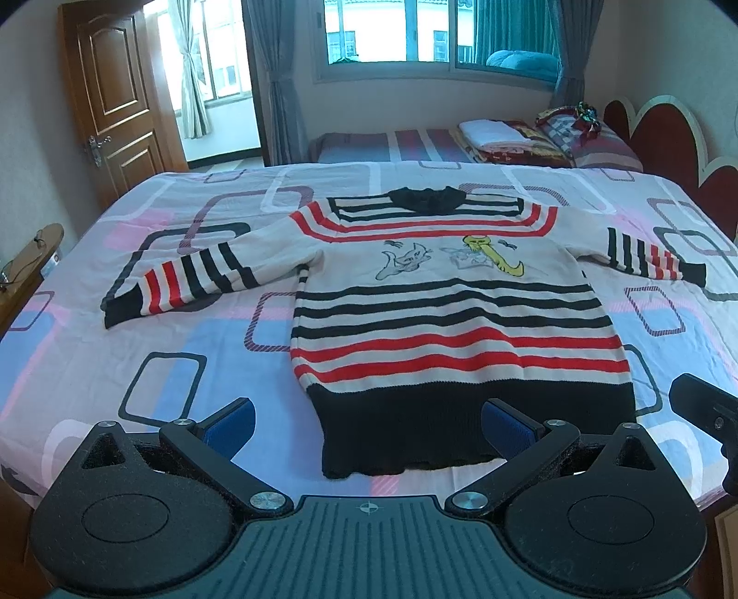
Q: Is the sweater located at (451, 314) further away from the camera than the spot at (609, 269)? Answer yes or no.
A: no
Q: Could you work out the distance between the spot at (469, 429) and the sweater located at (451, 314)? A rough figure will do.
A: The distance is about 15 cm.
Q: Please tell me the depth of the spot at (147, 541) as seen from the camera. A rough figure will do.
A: The camera is 4 cm from the spot at (147, 541).
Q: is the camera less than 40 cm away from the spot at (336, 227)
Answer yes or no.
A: no
